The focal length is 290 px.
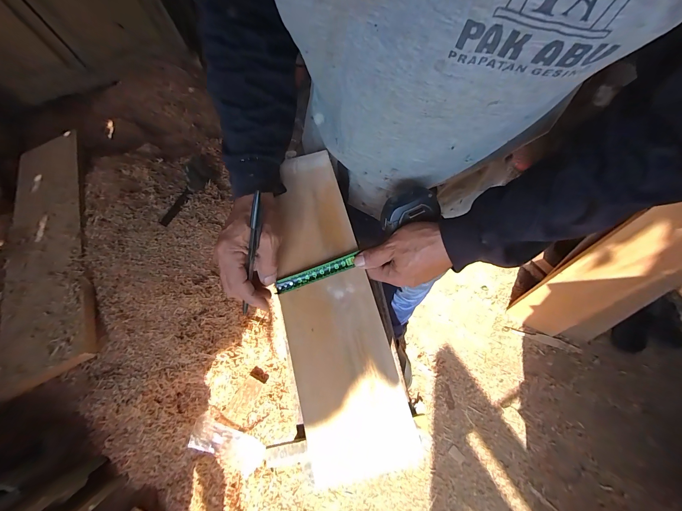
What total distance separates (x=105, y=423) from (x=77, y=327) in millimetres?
300

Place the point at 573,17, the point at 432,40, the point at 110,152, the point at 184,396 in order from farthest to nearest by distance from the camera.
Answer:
the point at 110,152
the point at 184,396
the point at 432,40
the point at 573,17

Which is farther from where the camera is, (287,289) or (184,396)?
(184,396)

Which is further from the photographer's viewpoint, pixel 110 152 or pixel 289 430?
pixel 110 152

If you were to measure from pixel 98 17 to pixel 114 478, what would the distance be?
5.959ft

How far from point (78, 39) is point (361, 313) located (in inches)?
73.64

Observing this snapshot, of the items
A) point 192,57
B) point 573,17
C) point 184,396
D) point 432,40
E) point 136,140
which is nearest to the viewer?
point 573,17

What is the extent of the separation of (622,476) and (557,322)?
20.88 inches

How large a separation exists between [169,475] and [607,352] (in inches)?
65.48

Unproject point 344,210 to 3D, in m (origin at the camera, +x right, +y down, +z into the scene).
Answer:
(0.005, -0.063, 0.399)

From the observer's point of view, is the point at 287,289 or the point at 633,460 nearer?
the point at 287,289

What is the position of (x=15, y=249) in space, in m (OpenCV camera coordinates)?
(-1.117, -0.020, 0.984)

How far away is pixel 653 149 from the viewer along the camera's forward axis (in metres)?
0.226

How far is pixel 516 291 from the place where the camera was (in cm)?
115.1

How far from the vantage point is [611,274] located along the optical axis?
0.878 m

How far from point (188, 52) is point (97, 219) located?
43.27 inches

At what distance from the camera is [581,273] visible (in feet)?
3.059

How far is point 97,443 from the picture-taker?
84.9cm

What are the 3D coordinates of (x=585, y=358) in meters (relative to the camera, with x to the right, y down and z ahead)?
(0.930, 0.391, 1.092)

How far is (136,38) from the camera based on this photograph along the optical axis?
1.389 m

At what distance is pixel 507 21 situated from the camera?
0.167 metres

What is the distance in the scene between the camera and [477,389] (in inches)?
42.10

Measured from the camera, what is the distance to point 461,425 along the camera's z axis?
3.353 feet
